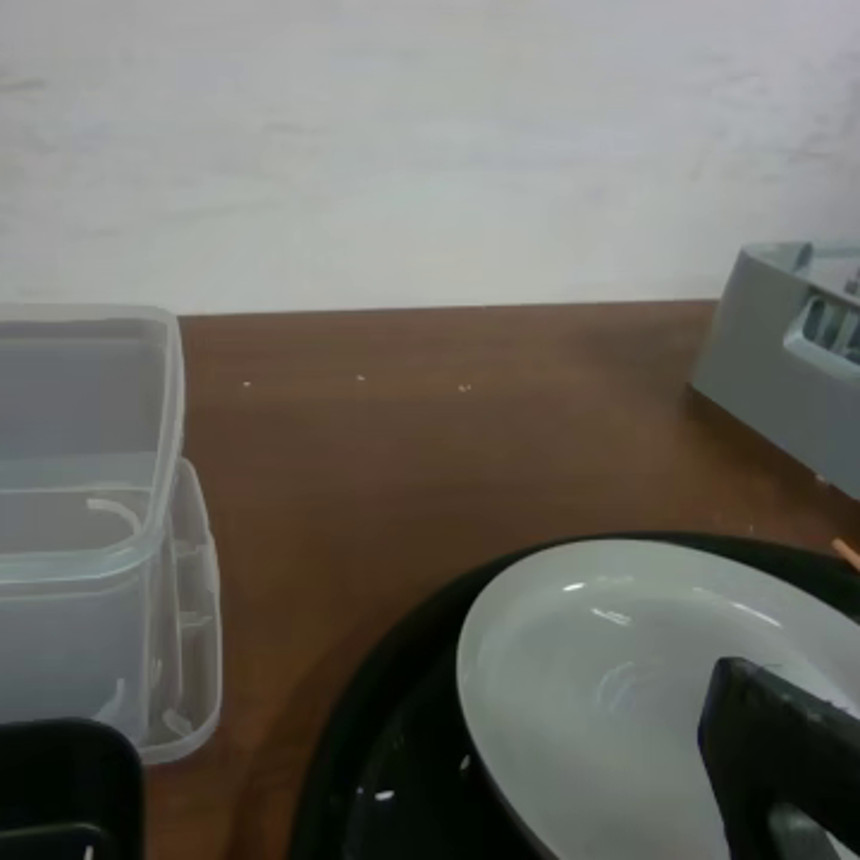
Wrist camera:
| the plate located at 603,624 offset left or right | right: 4.7 inches |
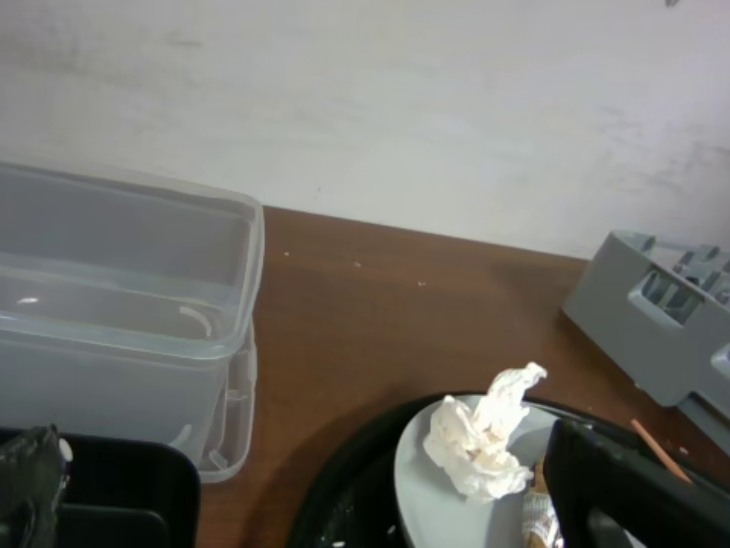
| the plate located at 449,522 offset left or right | right: 3.2 inches |
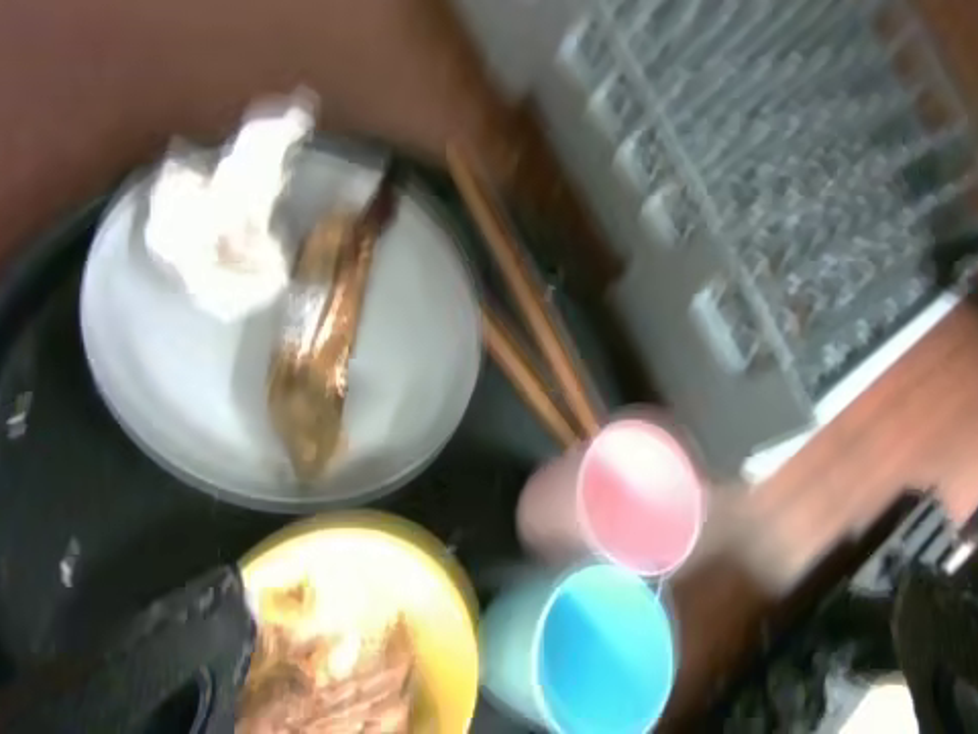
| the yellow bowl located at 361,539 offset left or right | left: 3.8 inches |
